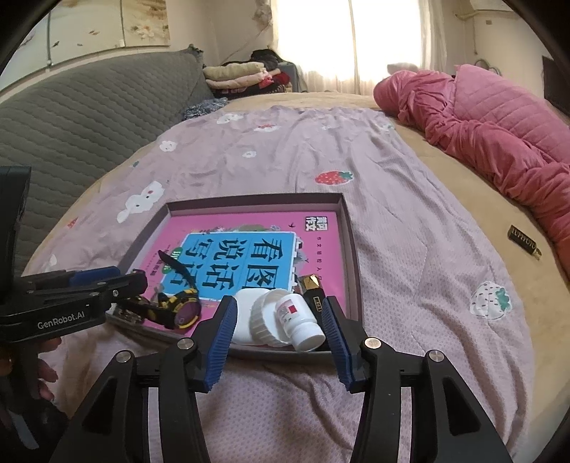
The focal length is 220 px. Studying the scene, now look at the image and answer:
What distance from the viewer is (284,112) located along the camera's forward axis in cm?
78.9

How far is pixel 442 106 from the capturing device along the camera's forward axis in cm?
51.1

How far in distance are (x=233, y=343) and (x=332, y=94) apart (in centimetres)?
164.3

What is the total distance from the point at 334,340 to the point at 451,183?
0.507 meters

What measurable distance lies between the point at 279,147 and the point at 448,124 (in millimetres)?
566

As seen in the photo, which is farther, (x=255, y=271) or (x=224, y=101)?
(x=224, y=101)

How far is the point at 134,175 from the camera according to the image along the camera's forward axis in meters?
0.512

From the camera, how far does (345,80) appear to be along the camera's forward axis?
2012 millimetres

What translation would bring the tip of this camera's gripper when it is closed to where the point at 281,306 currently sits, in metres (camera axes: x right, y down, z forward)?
(-0.001, 0.014, 0.045)

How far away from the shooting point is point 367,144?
1.667 feet

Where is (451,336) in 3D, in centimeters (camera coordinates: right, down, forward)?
(17.9, 9.7, 16.4)

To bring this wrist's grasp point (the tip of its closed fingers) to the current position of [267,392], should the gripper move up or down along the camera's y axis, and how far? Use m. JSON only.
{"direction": "down", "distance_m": 0.095}

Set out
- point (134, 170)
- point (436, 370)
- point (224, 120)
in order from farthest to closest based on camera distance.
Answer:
point (224, 120) → point (134, 170) → point (436, 370)

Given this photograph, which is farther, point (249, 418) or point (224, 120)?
point (224, 120)

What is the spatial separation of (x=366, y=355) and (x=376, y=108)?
121.8 cm

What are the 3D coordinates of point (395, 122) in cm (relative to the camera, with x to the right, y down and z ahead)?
(46.0, -49.1, 70.5)

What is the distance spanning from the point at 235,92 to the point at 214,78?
0.774 ft

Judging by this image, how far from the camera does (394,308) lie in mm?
197

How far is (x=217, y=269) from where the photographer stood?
262 millimetres

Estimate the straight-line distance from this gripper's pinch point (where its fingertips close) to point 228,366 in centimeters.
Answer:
10.9

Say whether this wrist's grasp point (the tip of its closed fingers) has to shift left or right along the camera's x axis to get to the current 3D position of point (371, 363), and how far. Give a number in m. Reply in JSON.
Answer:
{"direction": "right", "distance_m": 0.032}

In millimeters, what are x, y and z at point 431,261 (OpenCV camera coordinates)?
(192, 23, 234)

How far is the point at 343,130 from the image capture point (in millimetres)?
572

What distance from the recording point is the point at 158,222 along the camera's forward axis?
0.331m

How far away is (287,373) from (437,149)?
737 millimetres

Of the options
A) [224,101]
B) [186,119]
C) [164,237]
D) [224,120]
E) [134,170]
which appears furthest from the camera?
[224,101]
